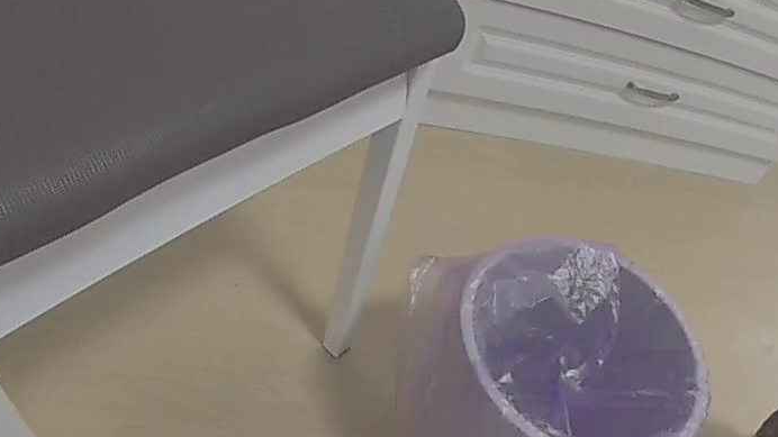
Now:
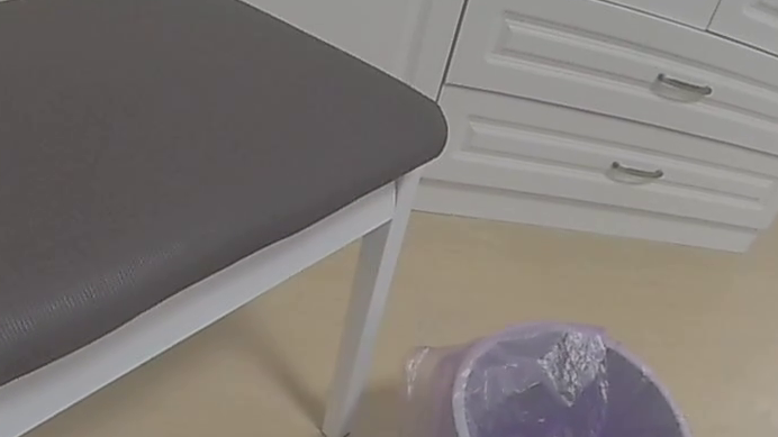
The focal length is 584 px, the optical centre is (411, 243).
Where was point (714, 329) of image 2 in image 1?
[722, 259]
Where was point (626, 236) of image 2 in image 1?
[637, 160]
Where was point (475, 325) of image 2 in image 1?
[480, 241]
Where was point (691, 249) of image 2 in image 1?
[703, 178]
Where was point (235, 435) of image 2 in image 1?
[234, 347]
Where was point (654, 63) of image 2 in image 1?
out of view
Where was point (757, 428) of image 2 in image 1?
[761, 361]
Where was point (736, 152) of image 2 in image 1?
[755, 79]
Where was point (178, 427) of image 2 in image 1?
[175, 339]
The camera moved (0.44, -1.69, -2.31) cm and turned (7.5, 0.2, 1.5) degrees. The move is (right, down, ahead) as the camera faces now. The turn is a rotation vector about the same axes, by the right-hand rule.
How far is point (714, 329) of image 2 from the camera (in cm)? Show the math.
Same point in image 1: (722, 259)
Lens distortion: too large to triangulate
Depth by eye ≈ 99.9 cm
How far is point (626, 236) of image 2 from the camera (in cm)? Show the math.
Same point in image 1: (637, 160)
Lens distortion: too large to triangulate
Depth by eye ≈ 114.8 cm
